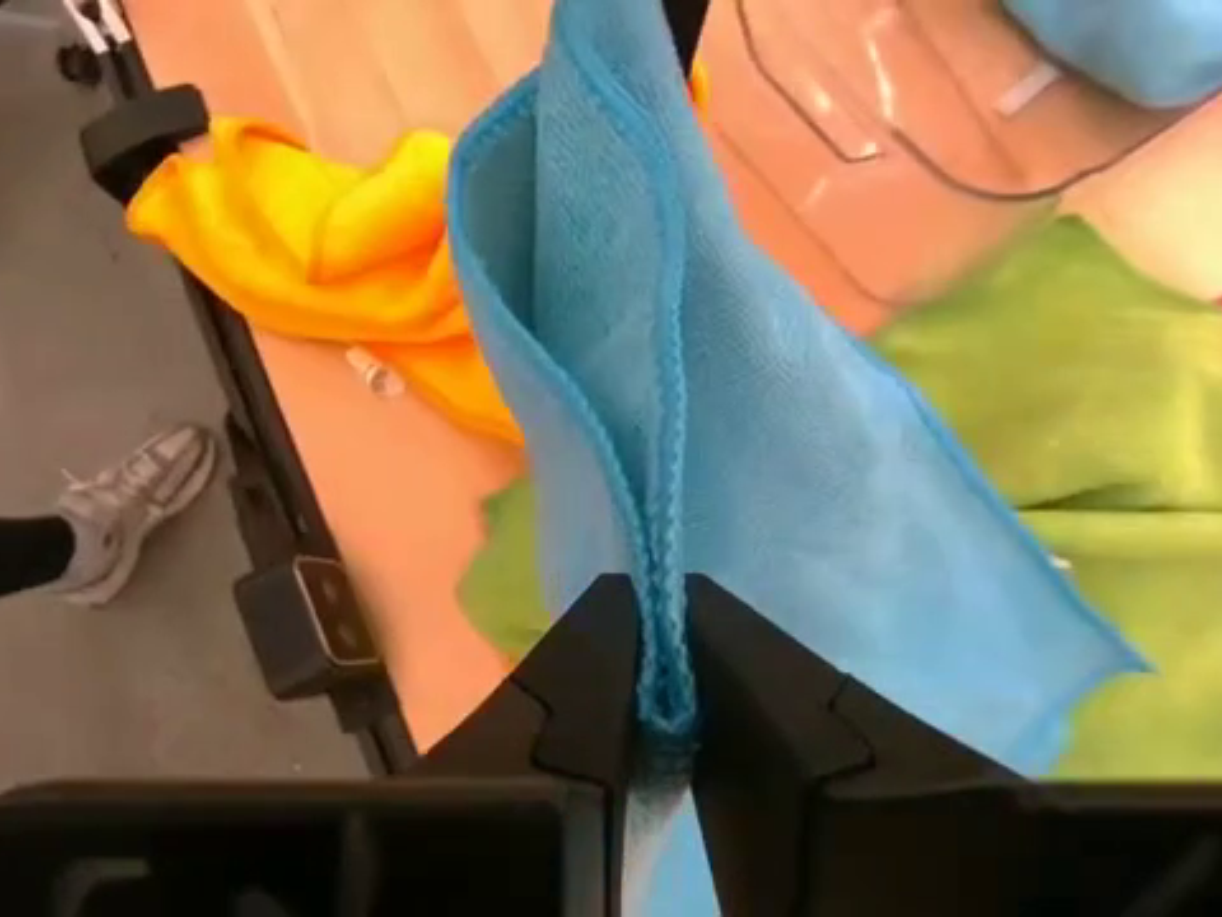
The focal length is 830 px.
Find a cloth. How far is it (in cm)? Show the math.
Position in the image: (304, 233)
Edges: (316, 337), (415, 133)
Size in pixels = sqrt((415 - 316)^2 + (337 - 133)^2) = 227 px
Real size ≈ 9.3 cm
Depth = focal length * real size / size in pixels = 830 * 9.3 / 227 = 34.0 cm
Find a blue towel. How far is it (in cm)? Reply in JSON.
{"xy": [1164, 49], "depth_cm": 31.0}
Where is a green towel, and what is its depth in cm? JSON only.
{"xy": [1187, 444], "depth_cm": 27.5}
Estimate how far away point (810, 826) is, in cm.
6.3
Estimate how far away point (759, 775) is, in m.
0.074
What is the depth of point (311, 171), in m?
0.332
